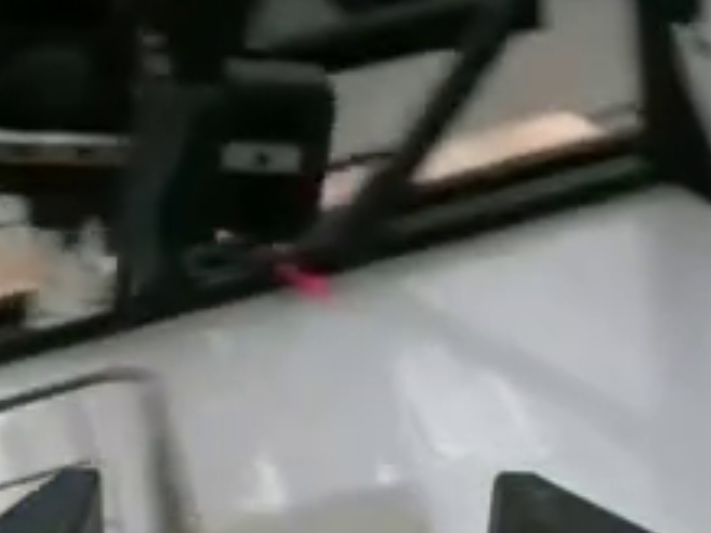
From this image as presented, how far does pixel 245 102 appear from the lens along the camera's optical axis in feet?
1.15

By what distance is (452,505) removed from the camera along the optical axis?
0.50 meters

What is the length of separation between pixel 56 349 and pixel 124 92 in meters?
0.38

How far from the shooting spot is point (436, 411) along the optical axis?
56.1 cm

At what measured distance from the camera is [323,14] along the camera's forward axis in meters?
1.15

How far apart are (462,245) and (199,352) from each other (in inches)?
7.62

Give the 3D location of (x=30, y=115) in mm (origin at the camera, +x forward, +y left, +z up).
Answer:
(342, 108, 50)

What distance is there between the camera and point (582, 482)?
49.6cm

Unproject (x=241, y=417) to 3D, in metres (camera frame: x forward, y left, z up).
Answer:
(0.584, 0.065, -0.085)

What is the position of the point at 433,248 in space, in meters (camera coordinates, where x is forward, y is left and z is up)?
(0.727, -0.049, 0.011)

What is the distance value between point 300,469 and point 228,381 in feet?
0.34

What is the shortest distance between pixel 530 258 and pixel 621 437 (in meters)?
0.20

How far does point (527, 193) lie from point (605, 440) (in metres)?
0.26

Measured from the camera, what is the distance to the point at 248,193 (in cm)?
36.8

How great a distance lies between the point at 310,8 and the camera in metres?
1.17

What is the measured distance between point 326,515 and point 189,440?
0.11m

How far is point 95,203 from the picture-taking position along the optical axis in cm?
36.2

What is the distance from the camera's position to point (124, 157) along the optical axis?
0.35m
